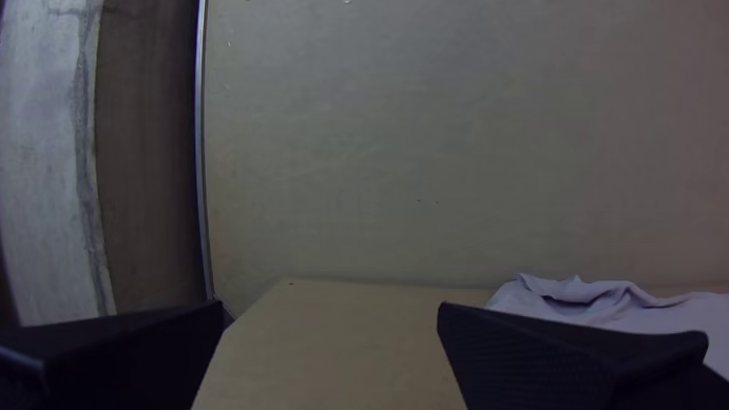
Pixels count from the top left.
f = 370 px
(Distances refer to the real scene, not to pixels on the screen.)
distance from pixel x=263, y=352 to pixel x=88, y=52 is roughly 483 mm
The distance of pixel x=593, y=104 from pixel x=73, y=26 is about 829 mm.
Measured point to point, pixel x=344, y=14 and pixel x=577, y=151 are 434 mm apart.
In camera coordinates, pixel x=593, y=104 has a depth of 495 mm.
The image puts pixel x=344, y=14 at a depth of 536 mm.
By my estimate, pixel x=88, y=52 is 383 mm from the camera.
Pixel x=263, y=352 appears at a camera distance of 336 mm.
